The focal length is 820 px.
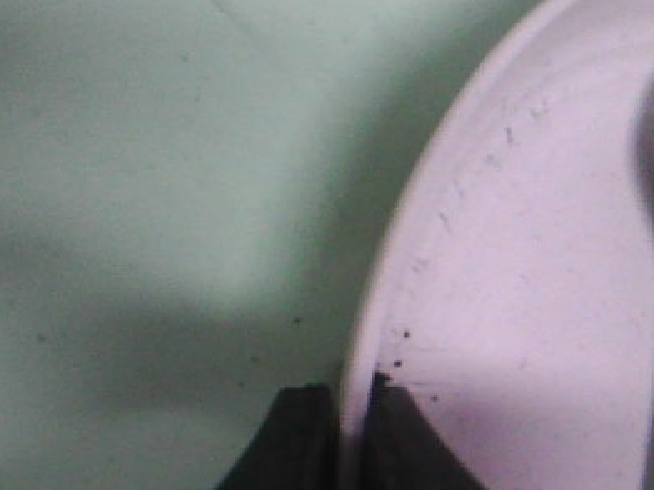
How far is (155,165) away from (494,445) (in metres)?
0.076

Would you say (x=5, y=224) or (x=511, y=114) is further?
(x=511, y=114)

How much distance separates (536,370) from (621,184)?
0.044 metres

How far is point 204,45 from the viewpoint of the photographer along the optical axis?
132 mm

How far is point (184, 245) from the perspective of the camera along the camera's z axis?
4.95 inches

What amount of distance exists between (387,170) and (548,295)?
39 mm

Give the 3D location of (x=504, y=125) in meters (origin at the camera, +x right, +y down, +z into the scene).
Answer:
(0.033, -0.022, 0.149)

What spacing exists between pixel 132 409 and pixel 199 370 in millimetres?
11

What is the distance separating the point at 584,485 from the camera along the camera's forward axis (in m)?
0.155

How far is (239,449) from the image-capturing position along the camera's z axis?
12.6cm

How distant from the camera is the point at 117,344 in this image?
0.391ft

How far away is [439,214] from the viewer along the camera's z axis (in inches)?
5.52

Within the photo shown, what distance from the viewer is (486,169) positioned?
0.147 meters

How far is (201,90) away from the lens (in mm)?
130

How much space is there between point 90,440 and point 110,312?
18mm

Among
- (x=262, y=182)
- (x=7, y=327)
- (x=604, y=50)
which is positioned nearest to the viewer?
(x=7, y=327)

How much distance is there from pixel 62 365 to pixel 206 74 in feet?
0.165

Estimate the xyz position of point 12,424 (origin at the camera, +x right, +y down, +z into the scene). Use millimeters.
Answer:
(-42, 24, 111)

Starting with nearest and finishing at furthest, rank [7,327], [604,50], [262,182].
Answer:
[7,327] → [262,182] → [604,50]

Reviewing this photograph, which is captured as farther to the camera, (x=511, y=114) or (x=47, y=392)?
(x=511, y=114)

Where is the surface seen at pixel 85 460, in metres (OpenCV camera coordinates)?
(-0.034, 0.030, 0.115)

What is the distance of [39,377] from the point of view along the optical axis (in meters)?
0.114

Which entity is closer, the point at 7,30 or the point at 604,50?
the point at 7,30
